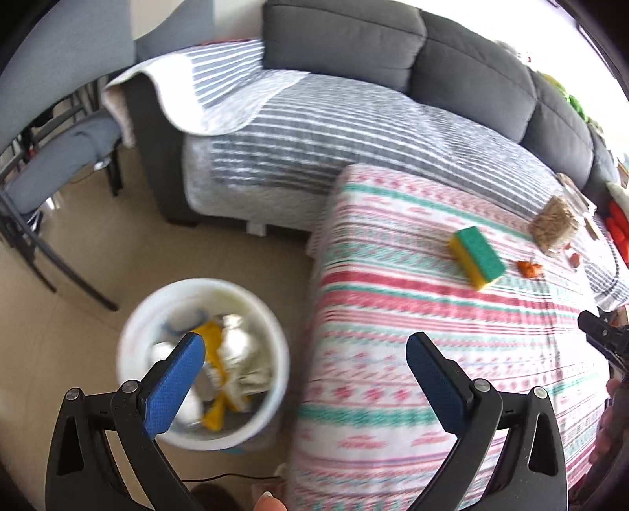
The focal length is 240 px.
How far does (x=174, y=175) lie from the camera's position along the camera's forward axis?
1.757 feet

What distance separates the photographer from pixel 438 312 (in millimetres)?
249

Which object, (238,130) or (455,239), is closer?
(455,239)

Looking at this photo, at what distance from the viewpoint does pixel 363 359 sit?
0.21 metres

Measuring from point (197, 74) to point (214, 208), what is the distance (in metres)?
0.34

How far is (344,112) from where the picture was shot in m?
0.42

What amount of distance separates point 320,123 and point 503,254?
411 mm

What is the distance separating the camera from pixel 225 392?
23.3 centimetres

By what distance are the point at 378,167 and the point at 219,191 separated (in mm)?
355

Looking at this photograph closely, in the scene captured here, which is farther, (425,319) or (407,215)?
(407,215)

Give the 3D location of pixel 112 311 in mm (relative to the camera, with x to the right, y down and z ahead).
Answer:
(-567, 133, 525)

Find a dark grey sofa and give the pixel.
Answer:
[393, 51]

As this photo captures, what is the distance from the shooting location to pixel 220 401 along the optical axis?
0.23 metres

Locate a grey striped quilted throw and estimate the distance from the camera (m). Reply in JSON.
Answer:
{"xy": [315, 138], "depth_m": 0.410}

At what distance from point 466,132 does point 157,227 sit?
1.06 metres

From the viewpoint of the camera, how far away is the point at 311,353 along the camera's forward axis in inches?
9.69

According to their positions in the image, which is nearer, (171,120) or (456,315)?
(456,315)

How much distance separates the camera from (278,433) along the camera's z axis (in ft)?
1.09

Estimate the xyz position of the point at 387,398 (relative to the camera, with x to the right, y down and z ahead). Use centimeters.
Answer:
(7.5, 12.5, 19.2)
